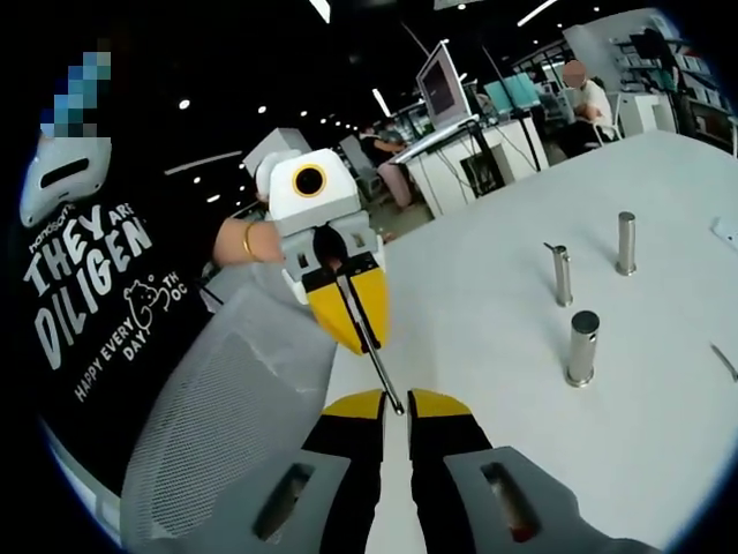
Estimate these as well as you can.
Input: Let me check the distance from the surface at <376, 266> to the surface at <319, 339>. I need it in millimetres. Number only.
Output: 235
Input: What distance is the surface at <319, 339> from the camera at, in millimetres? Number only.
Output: 355
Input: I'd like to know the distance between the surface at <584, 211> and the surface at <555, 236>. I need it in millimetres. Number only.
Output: 83
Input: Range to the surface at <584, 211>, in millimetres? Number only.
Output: 270
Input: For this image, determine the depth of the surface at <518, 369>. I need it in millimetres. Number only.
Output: 174
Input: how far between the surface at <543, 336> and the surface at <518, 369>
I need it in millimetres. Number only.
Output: 41
